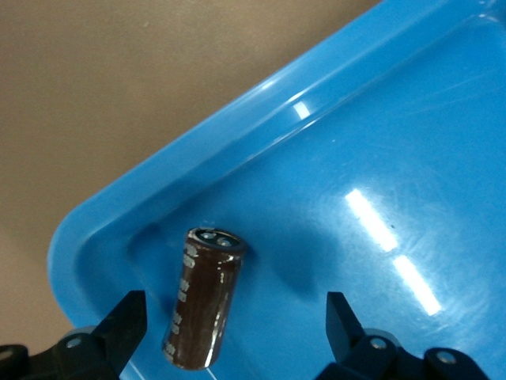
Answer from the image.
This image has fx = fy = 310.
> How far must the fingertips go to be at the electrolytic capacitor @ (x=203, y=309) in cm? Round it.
3
